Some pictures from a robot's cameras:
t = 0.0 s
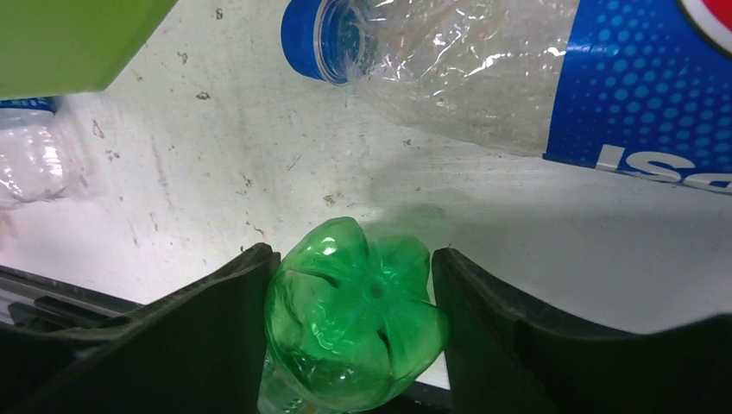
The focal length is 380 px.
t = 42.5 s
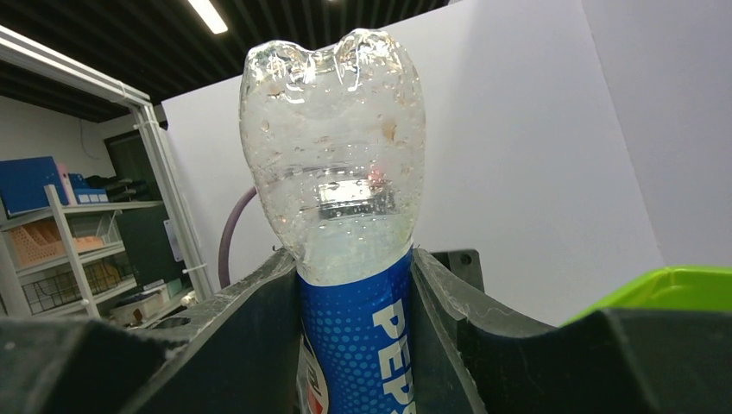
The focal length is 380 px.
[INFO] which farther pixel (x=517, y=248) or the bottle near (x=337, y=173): pixel (x=517, y=248)
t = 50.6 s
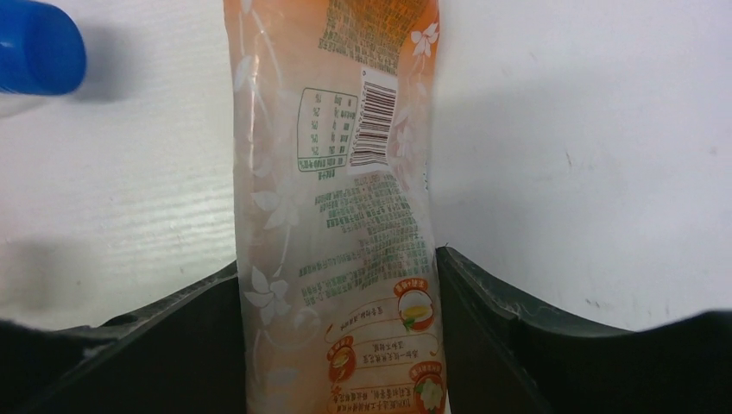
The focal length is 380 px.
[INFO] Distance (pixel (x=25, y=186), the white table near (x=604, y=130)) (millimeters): 236
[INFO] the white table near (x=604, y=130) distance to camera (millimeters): 152
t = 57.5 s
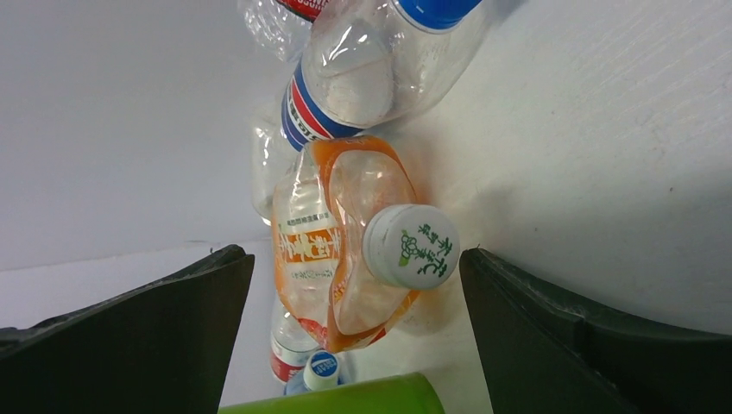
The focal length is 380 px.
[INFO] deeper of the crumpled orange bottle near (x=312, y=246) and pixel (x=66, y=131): pixel (x=66, y=131)
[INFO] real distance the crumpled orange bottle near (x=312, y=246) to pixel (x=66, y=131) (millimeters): 302
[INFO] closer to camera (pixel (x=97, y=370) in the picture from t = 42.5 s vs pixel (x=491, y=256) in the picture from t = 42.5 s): pixel (x=97, y=370) in the picture from t = 42.5 s
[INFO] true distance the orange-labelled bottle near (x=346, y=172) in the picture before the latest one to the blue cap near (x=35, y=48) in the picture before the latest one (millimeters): 106
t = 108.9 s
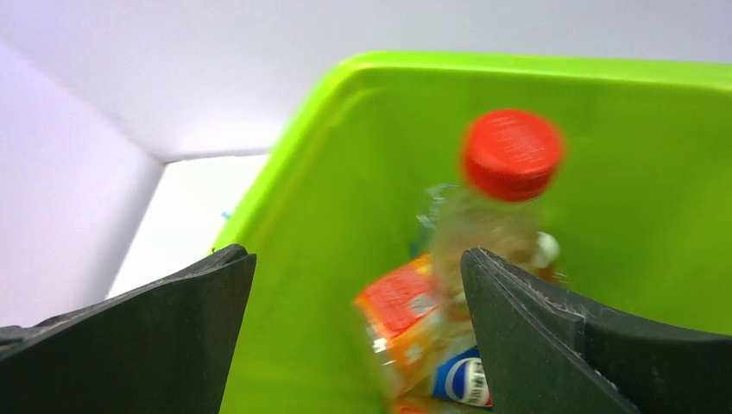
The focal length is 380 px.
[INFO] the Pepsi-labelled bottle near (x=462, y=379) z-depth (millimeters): 249
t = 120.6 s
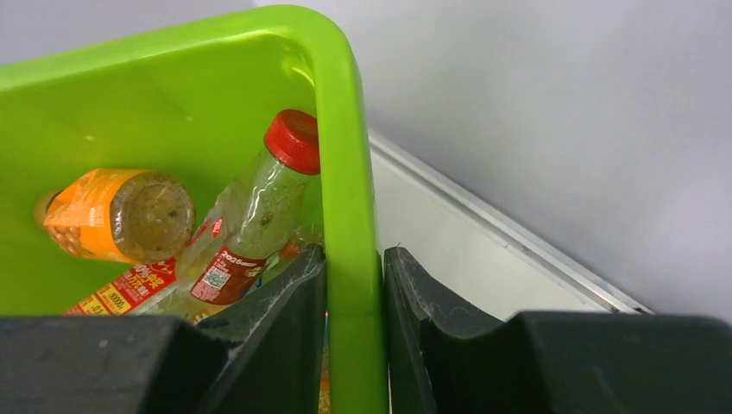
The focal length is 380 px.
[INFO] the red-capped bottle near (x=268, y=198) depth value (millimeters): 195
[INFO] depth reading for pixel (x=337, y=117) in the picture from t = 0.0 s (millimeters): 170
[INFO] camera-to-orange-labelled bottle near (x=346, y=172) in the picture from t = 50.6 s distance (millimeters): 106
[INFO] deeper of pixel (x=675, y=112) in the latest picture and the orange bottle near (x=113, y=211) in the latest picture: pixel (x=675, y=112) in the latest picture
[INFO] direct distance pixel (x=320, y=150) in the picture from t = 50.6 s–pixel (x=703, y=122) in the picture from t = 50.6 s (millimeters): 162
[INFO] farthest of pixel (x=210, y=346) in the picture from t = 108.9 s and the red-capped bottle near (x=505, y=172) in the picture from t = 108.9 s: red-capped bottle near (x=505, y=172) in the picture from t = 108.9 s
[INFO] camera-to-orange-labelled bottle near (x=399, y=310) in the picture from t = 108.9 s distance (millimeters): 264
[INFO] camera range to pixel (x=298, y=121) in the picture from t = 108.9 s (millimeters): 271
